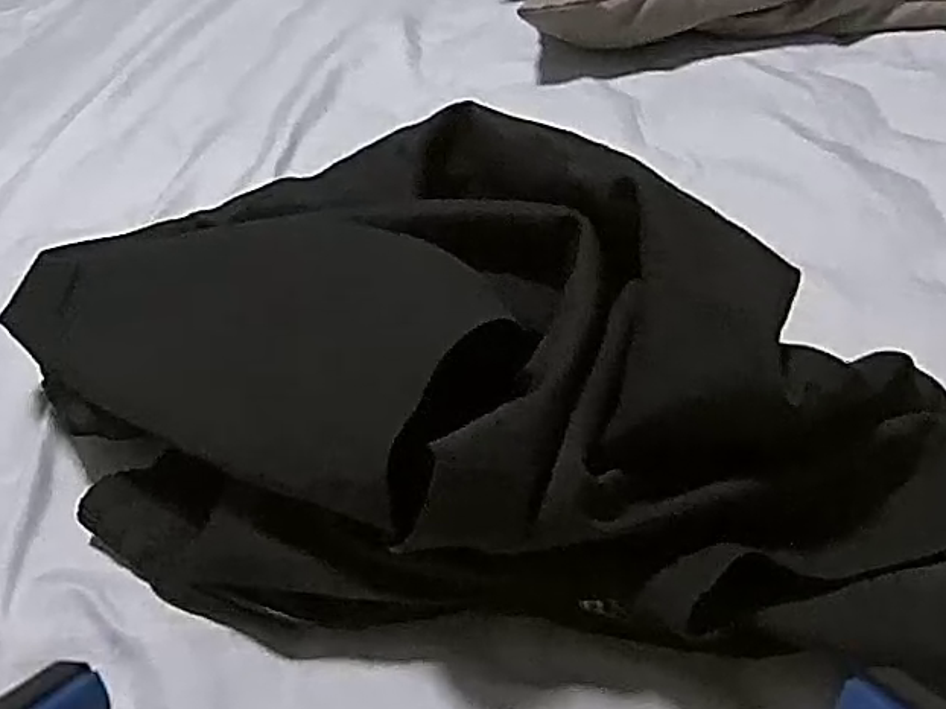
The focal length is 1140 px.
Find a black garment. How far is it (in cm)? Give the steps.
Pixel: (476, 364)
Opposite edges: (595, 626), (662, 180)
Span in pixels = √((662 − 595)² + (626 − 180)²) = 451 px
Real span ≈ 12.6 cm
Distance = focal length × real span ÷ span in pixels = 1140 × 12.6 ÷ 451 = 31.8 cm
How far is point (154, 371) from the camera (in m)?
0.351
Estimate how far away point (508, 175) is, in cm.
36.9
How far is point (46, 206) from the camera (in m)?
0.623
